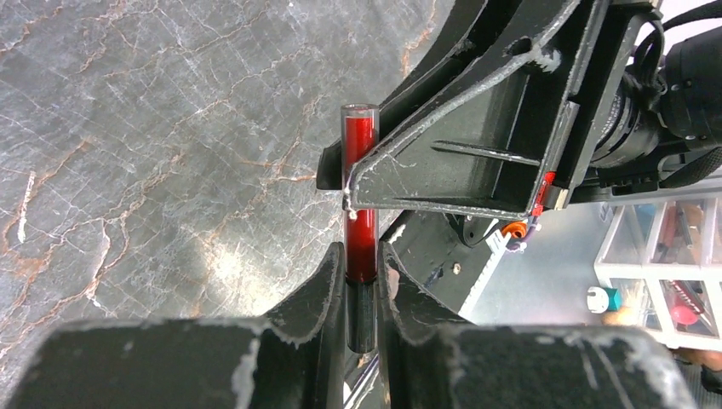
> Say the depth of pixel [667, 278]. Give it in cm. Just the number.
55.3
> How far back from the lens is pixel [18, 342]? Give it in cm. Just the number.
17.0
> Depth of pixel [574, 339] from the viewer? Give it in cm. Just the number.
3.3
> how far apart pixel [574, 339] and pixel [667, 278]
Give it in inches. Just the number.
27.0
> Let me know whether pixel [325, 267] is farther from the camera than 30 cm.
no
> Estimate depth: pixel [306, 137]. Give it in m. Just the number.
0.281
